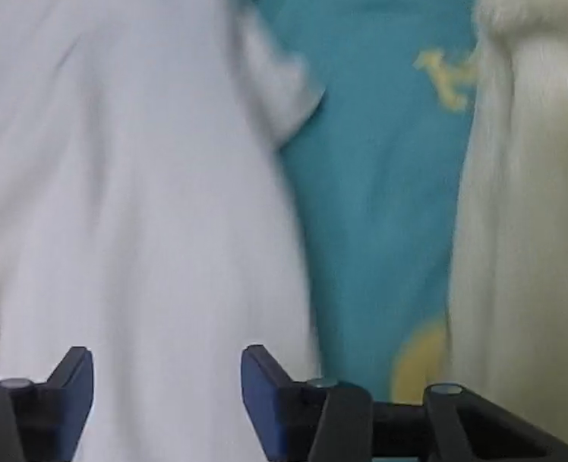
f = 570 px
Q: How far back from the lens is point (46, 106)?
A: 35.0 centimeters
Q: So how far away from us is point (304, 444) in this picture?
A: 10.4 centimeters
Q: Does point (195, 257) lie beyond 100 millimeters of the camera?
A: yes
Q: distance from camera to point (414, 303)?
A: 29.4 centimeters
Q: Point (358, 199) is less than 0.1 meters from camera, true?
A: no
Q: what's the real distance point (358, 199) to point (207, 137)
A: 9.3 centimeters
